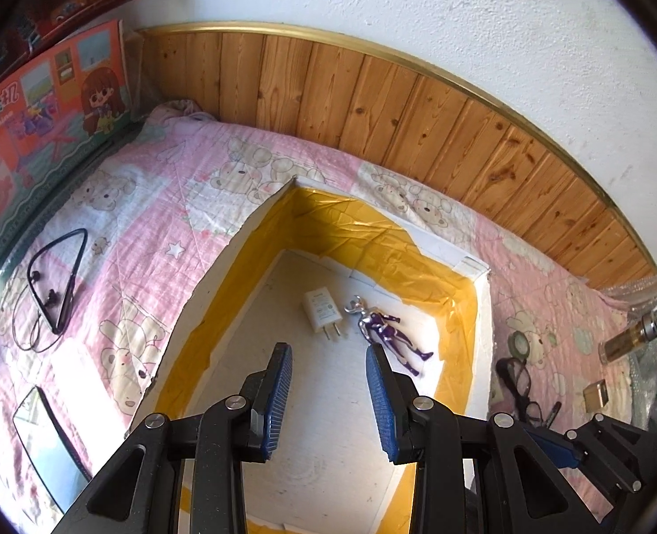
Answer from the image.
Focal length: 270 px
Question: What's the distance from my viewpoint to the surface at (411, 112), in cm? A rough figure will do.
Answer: approximately 41 cm

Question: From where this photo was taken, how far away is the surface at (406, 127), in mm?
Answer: approximately 435 mm

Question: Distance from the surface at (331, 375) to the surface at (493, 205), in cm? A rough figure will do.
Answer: approximately 48 cm

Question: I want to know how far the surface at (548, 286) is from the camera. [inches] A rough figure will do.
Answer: approximately 18 in

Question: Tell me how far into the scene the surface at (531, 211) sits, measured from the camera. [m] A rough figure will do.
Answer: approximately 0.46 m

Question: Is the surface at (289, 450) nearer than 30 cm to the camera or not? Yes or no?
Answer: yes

